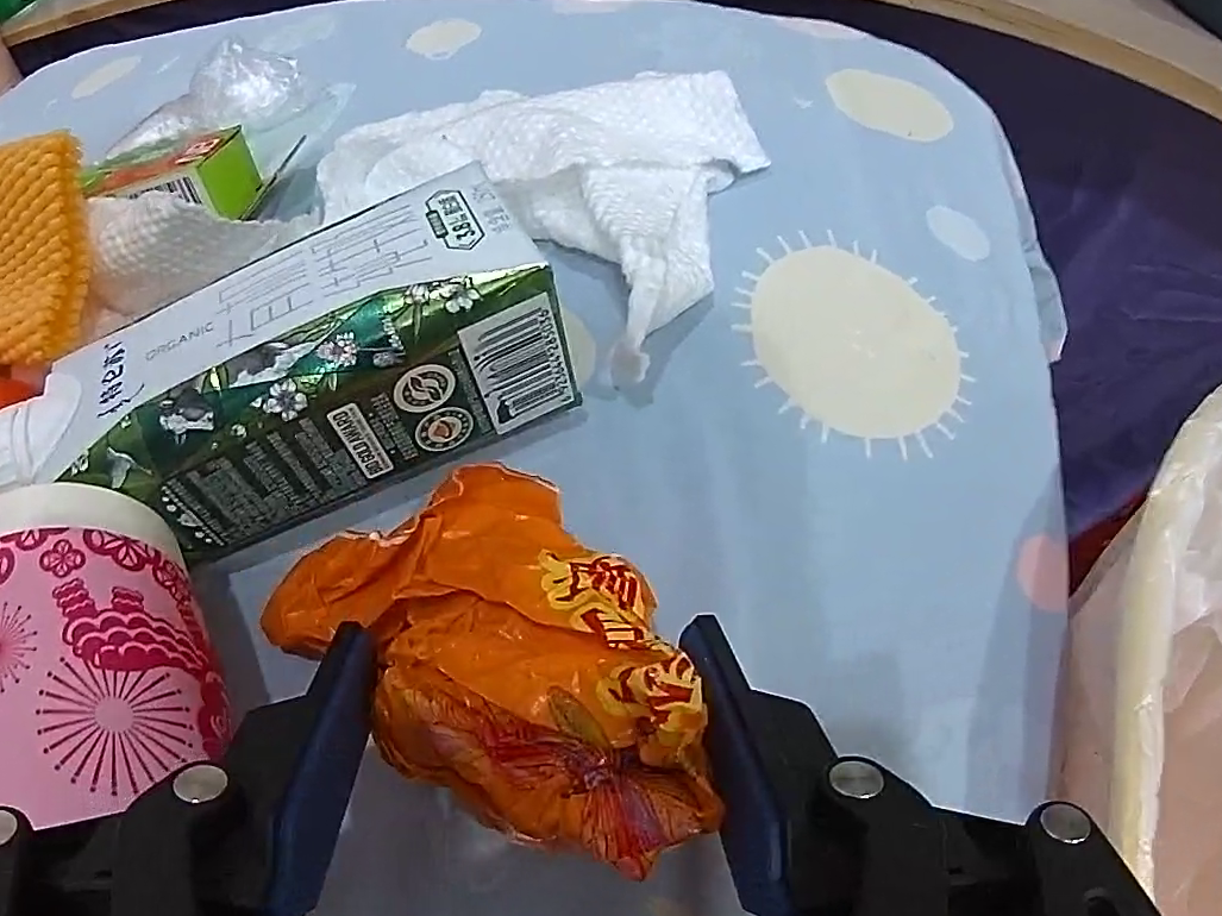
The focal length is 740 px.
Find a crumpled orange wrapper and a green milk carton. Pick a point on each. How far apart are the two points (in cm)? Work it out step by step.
Crumpled orange wrapper: at (538, 671), depth ~ 10.1 cm
Green milk carton: at (336, 384), depth ~ 13.1 cm
Gap in the image plane ~ 5.7 cm
Depth gap = 13.1 - 10.1 = 3.0 cm
Total distance = sqrt(gap in the image plane**2 + depth gap**2) = sqrt(5.7**2 + 3.0**2) = 6.4 cm
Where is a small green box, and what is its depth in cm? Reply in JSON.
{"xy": [194, 169], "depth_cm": 20.2}
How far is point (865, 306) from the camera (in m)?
0.181
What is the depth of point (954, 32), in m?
0.274
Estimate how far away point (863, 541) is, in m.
0.146
